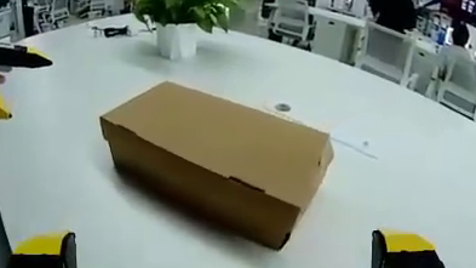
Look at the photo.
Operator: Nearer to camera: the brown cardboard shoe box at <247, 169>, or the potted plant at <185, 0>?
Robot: brown cardboard shoe box
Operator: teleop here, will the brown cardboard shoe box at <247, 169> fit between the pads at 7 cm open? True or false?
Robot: False
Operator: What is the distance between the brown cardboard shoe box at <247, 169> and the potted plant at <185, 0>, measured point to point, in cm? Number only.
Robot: 64.8
